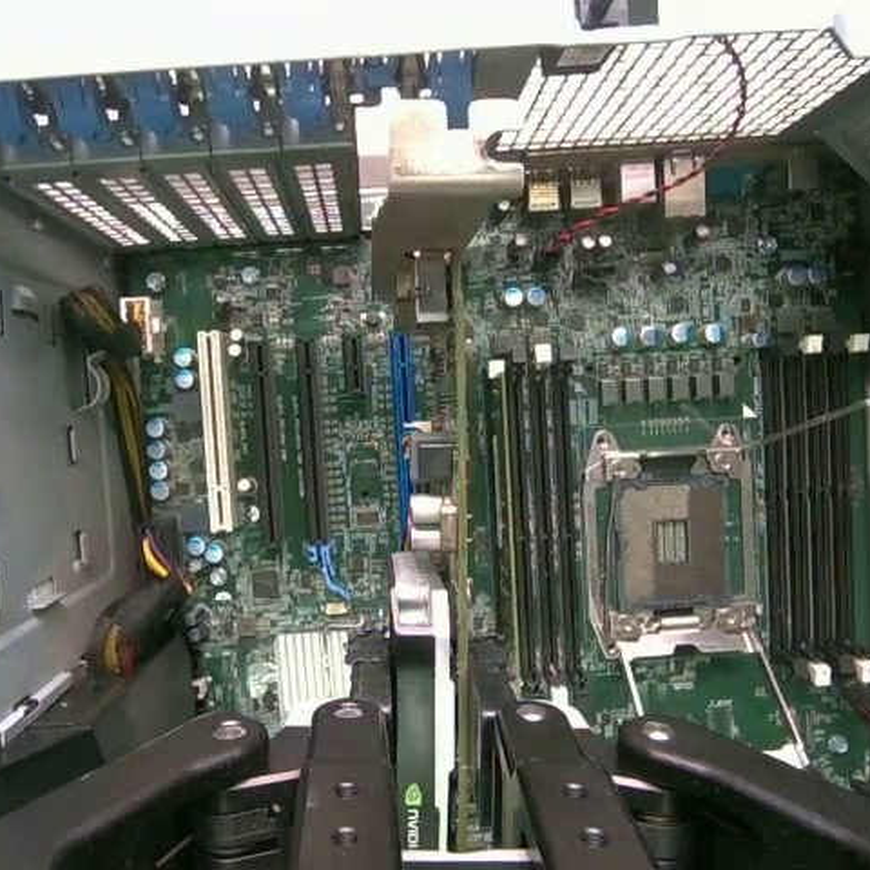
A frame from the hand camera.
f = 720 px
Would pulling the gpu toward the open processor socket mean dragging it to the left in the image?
No

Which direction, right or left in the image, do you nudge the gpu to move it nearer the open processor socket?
Right

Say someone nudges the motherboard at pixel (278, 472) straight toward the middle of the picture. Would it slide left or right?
Right

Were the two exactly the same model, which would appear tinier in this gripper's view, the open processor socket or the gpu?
The open processor socket

